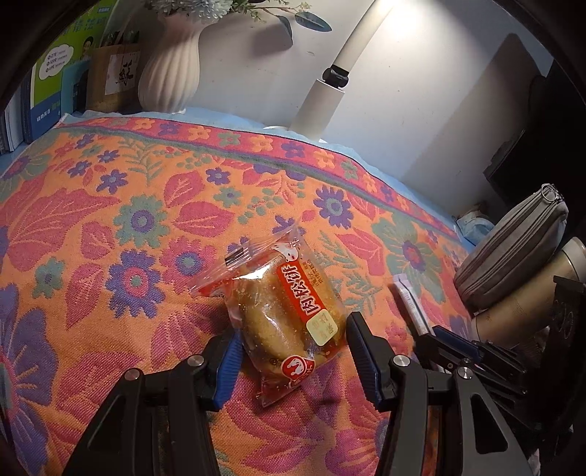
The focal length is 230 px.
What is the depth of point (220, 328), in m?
0.11
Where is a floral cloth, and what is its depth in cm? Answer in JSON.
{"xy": [110, 220], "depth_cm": 11.7}
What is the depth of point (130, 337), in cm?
8.8
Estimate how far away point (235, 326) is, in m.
0.09
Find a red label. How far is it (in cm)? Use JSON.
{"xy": [296, 293], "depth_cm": 10.2}
